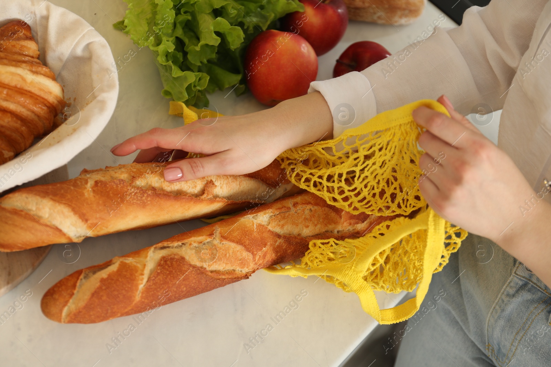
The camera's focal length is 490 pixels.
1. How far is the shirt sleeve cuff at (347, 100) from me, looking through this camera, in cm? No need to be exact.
about 53 centimetres
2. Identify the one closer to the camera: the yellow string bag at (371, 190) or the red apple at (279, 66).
the yellow string bag
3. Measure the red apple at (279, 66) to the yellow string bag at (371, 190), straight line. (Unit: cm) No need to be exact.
about 19 centimetres
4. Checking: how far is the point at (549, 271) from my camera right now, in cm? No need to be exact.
about 45 centimetres
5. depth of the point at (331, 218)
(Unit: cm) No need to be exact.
about 52 centimetres
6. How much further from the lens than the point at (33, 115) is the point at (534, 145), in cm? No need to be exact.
about 7 centimetres
